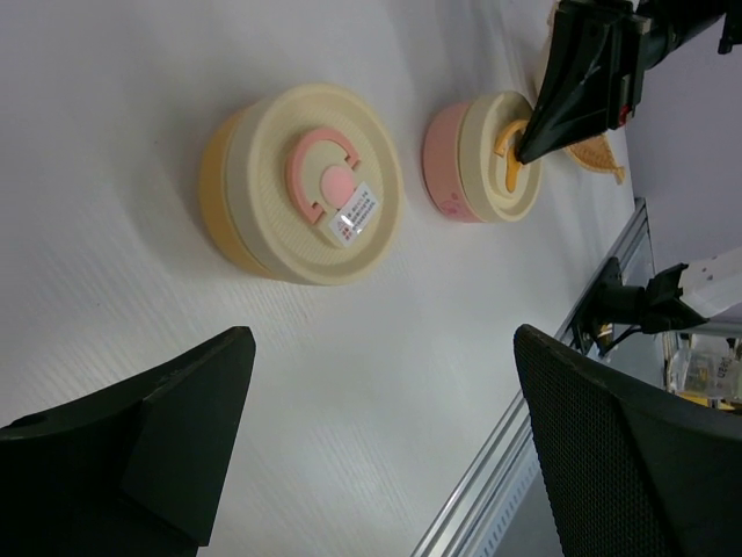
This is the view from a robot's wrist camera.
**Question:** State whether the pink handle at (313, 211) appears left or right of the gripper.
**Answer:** left

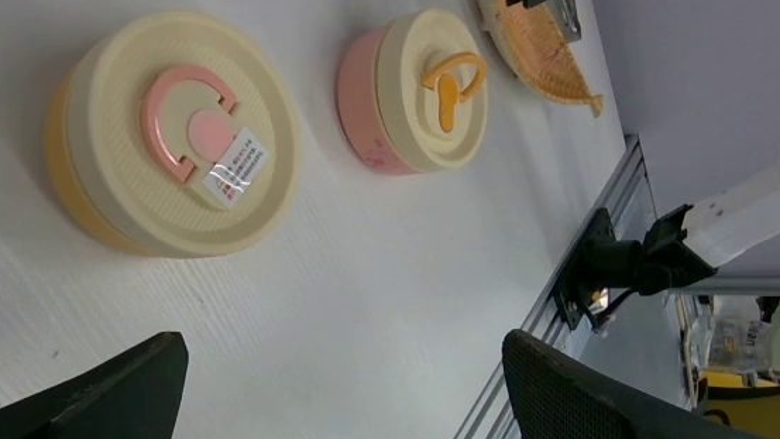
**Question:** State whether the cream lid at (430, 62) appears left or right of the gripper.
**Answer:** right

